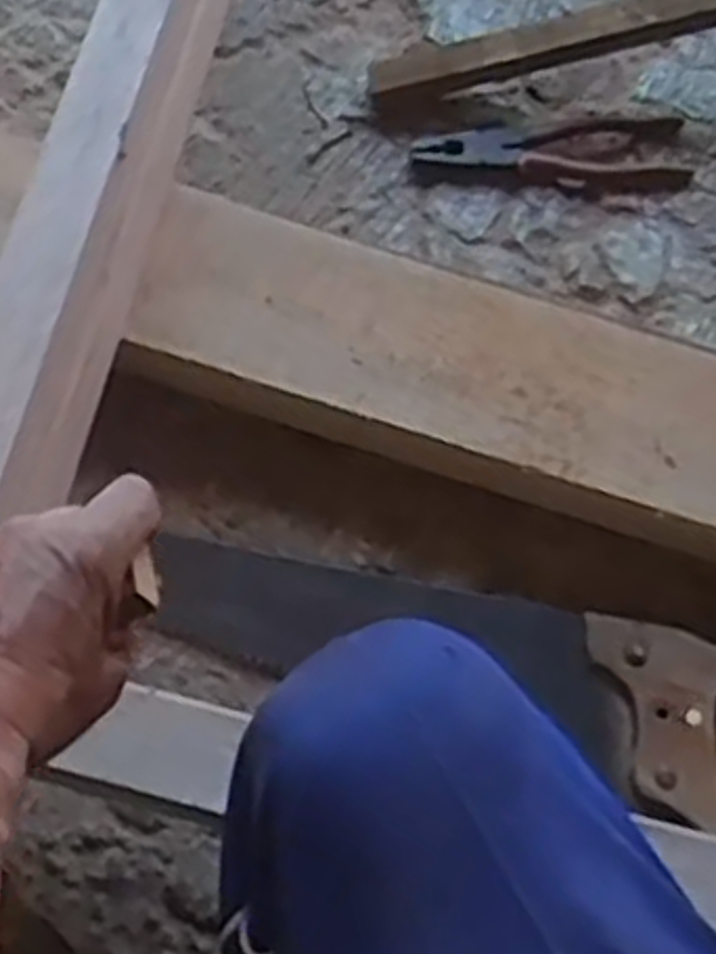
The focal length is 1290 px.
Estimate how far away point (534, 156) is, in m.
0.92
